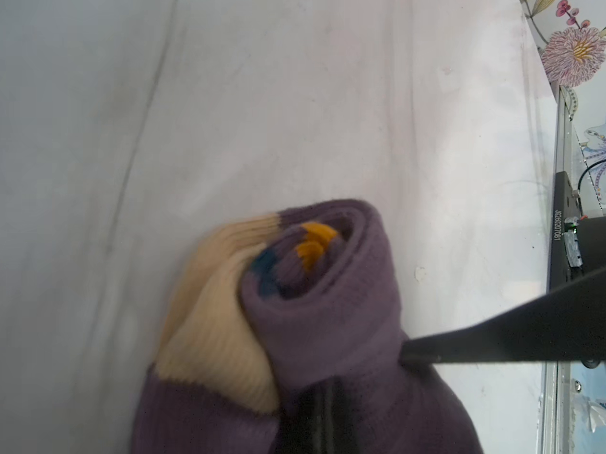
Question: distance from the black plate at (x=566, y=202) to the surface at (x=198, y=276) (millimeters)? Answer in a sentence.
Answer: The distance separating the black plate at (x=566, y=202) and the surface at (x=198, y=276) is roughly 434 millimeters.

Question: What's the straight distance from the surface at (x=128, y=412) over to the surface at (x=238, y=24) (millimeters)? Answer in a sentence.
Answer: Between the surface at (x=128, y=412) and the surface at (x=238, y=24), the distance is 109 millimeters.

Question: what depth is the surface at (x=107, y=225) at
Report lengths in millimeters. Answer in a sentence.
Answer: The photo places the surface at (x=107, y=225) at a depth of 79 millimeters.

